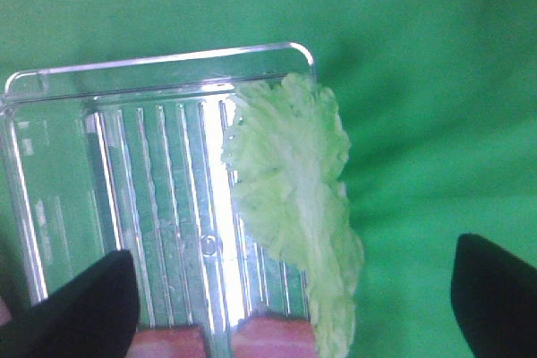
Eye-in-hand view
If the gripper moves 0.2 m in the direction it points, is it still short of the slice @ (x=273, y=348), or not? No.
Give me the fingertip distance to the lettuce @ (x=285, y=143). (Unit: m) 0.071
sideways and vertical correction to aim the gripper at the slice @ (x=273, y=348)? (Unit: m) Count right and down as positive. (-0.005, 0.105)
